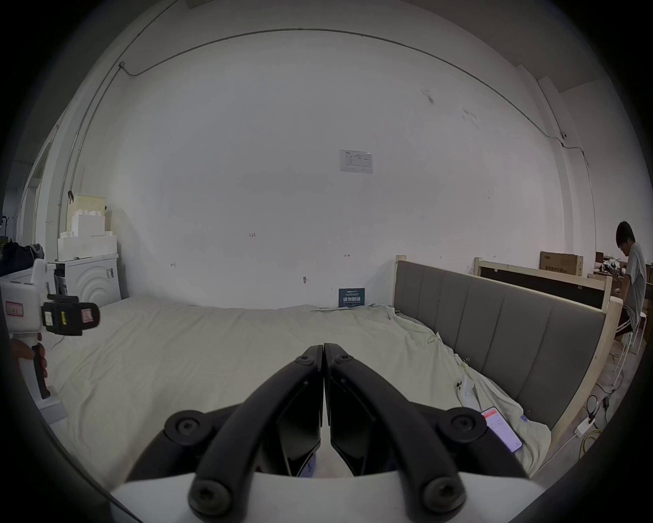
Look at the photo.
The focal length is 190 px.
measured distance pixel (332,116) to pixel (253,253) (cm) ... 110
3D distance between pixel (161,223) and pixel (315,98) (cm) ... 146
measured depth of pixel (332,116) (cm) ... 113
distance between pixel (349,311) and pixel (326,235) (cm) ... 49
